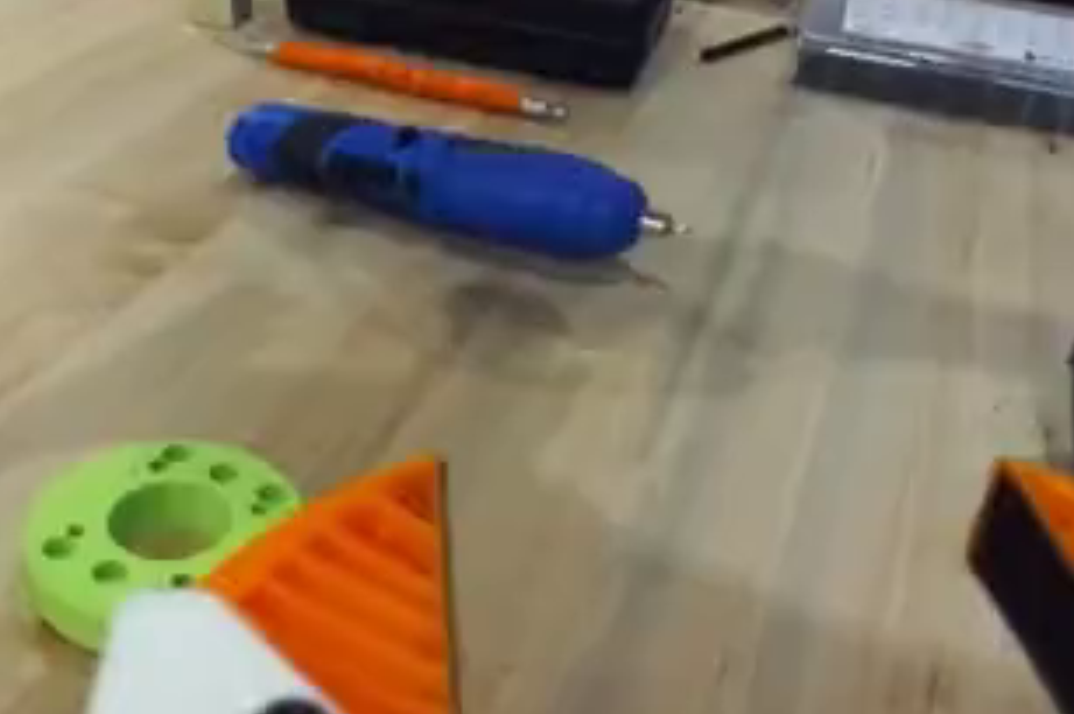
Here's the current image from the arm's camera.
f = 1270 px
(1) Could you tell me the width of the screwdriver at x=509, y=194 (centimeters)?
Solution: 4.3
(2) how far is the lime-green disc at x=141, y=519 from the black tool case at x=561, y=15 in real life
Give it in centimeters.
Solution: 48.4
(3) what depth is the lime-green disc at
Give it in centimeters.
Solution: 41.1
